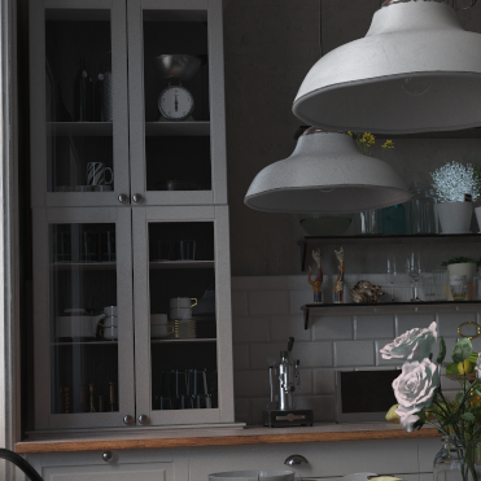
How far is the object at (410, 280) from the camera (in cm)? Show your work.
Opposite edges: (409, 254), (413, 301)
Actual span ≈ 21.4 cm
Span in pixels = √((413 - 409)² + (301 - 254)²) = 47 px
Focal length ≈ 1150 px
Depth = focal length · actual span / span in pixels = 1150 · 21.4 / 47 = 523.6 cm
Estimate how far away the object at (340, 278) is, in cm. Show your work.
Opposite edges: (339, 247), (339, 303)
Actual span ≈ 24.9 cm
Span in pixels = 303 - 247 = 56 px
Depth = focal length · actual span / span in pixels = 1150 · 24.9 / 56 = 511.3 cm
